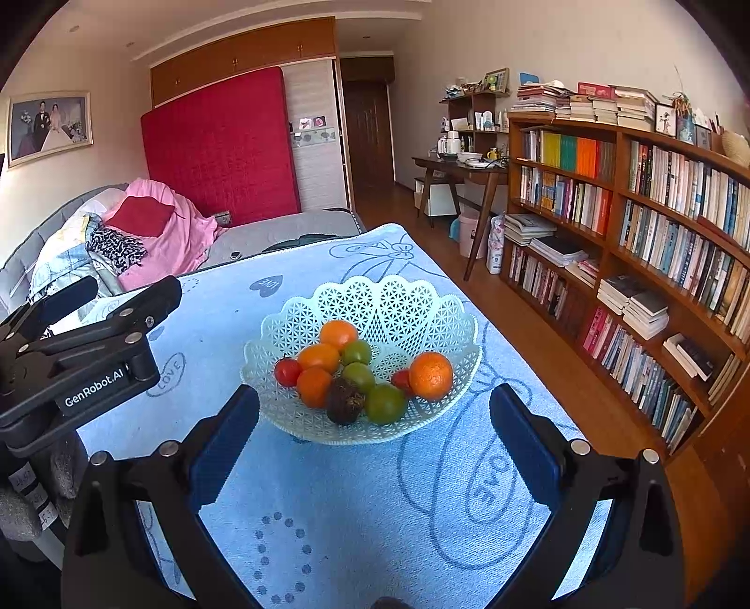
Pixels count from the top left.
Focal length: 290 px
Prompt: Who's closer to the camera, the white lattice bowl at (375, 300) or the larger orange at (431, 369)?
Response: the larger orange

Prompt: Width across the larger orange at (431, 369), please.
Response: approximately 3.5 centimeters

Prompt: camera to the blue cloth at (356, 505) distance pls
Response: approximately 17.6 centimeters

Prompt: Which is the more distant of the small red tomato at (287, 371) and the green fruit at (386, 403)?
Response: the small red tomato

